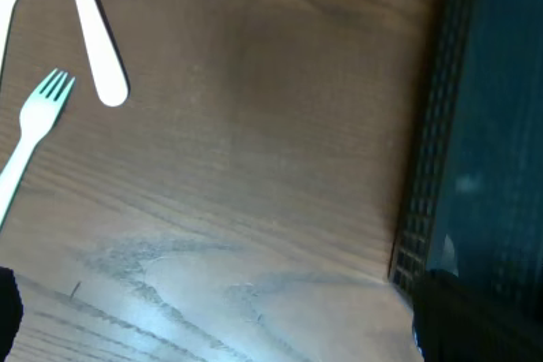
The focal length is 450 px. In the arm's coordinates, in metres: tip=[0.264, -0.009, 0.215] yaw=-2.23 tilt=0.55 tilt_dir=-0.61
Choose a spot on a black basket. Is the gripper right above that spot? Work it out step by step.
Black basket: pixel (524, 201)
Where the gripper would land: (217, 212)
Offset right in the image ≈ 0.215 m
Offset up in the image ≈ 0.010 m
Image right, in the arm's axes = (cos(yaw), sin(yaw)) = (cos(-2.23), sin(-2.23)) = (-0.612, -0.790)
Image up, in the arm's axes = (-sin(yaw), cos(yaw)) = (0.790, -0.612)
Move = offset right * image right + offset up * image up = 0.215 * (-0.612, -0.790) + 0.010 * (0.790, -0.612) = (-0.124, -0.176) m
Target = tip + move = (0.264, -0.009) + (-0.124, -0.176) = (0.140, -0.185) m
Distance to move = sqrt((-0.124)^2 + (-0.176)^2) = 0.215 m
Lined up (within 0.02 m)? 0.215 >= 0.02, so no
